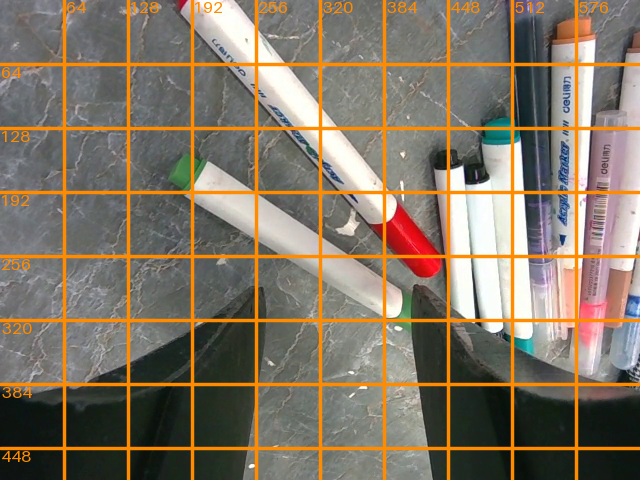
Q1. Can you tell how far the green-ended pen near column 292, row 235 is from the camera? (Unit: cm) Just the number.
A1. 14.4

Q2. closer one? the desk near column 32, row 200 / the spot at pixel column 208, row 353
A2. spot at pixel column 208, row 353

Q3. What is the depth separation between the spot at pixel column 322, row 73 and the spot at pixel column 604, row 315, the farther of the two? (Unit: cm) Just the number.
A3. 5.2

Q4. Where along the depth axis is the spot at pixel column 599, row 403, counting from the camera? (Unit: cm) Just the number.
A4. 4.0

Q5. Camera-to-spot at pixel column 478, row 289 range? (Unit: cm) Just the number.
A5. 17.0

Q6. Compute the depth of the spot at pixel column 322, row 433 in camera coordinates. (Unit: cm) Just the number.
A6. 19.2

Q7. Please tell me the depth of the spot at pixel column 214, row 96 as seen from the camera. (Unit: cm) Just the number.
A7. 13.2

